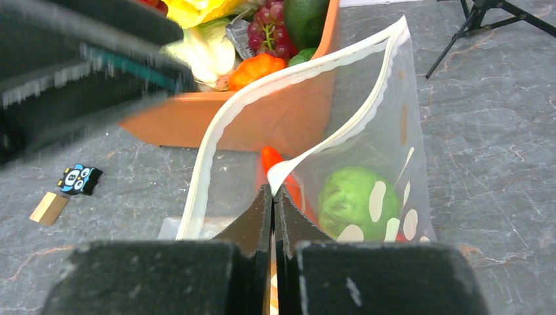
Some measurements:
Input: Which is closer: the surface at (32, 252), the surface at (46, 182)? Reply in plain English.
Output: It looks like the surface at (32, 252) is nearer.
Input: From where this photo was taken, how far away is the surface at (21, 21)? (Unit: inches) Reply in plain English.
Output: About 3.7 inches.
Input: Camera distance of the surface at (545, 102)? (Unit: inches) Reply in plain English.
Output: Roughly 14.3 inches.
Input: In this picture, how far from the camera is the surface at (412, 22)? (Unit: inches) Reply in plain English.
Output: Looks like 19.2 inches.
Input: Range to the surface at (513, 175)? (Unit: inches) Reply in plain English.
Output: Depth: 13.1 inches.
Input: Please report the distance between the lens and the surface at (259, 48). (Unit: inches) Reply in plain English.
Output: 14.7 inches, roughly.
